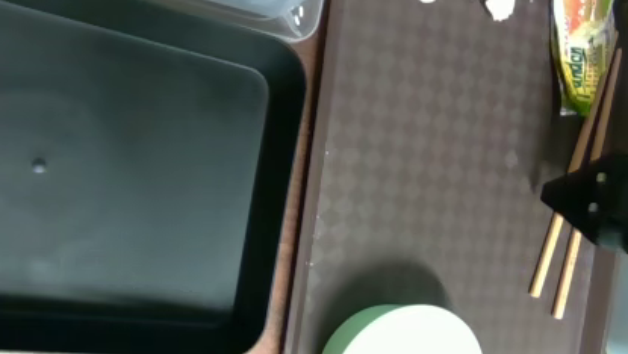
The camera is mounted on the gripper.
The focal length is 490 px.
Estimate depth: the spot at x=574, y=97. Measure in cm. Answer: 40.9 cm.
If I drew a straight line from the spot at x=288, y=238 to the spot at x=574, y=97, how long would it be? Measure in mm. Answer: I'd say 265 mm.
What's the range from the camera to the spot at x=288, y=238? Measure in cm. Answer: 32.5 cm from the camera.
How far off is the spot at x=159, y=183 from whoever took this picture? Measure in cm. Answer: The depth is 29.3 cm.
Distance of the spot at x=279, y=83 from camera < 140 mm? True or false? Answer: False.
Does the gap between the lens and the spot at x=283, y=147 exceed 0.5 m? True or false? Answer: False.
